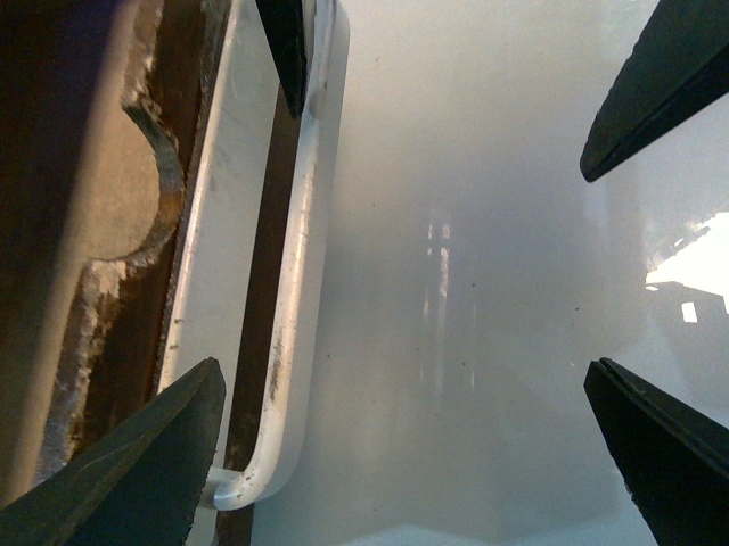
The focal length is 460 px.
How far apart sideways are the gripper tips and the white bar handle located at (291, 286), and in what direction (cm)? Something like 2.7 centimeters to the left.
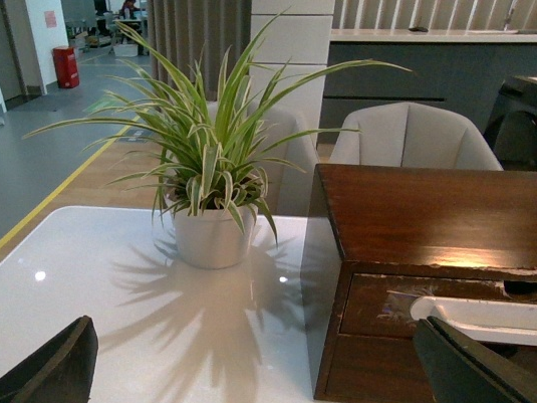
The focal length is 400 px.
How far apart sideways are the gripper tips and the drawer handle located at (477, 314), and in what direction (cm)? Something like 24.0 centimeters to the right.
